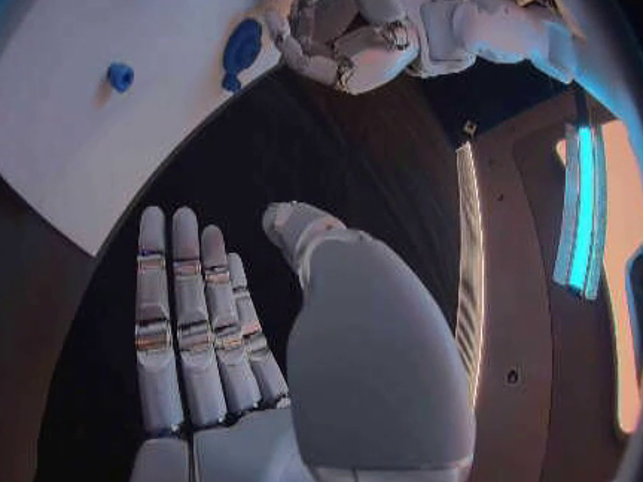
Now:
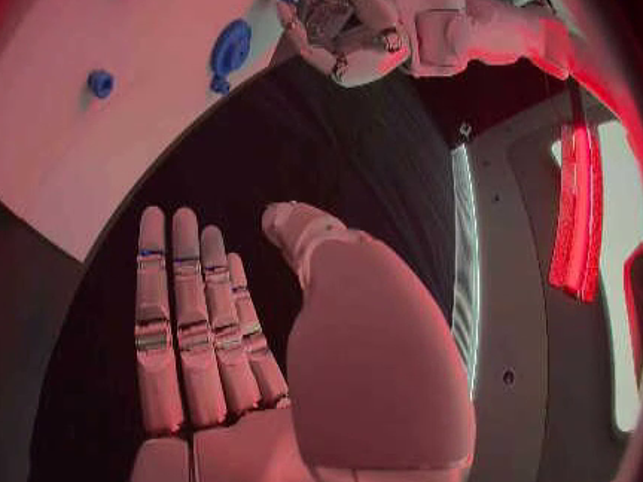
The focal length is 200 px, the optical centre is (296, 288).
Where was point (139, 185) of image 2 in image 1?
[151, 181]
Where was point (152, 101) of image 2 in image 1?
[166, 98]
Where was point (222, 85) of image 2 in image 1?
[233, 83]
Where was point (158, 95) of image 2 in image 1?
[172, 92]
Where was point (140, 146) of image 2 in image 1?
[153, 142]
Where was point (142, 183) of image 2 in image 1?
[154, 180]
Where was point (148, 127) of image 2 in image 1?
[161, 123]
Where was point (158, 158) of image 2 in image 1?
[170, 155]
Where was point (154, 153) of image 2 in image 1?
[166, 150]
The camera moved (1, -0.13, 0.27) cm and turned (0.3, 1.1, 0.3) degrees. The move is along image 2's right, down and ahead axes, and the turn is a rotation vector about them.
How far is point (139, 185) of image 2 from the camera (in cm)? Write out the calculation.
Same point in image 1: (151, 181)
Lens distortion: too large to triangulate
Estimated depth ≈ 17.7 cm
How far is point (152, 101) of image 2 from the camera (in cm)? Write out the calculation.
Same point in image 1: (166, 98)
Lens distortion: too large to triangulate
Estimated depth ≈ 12.4 cm
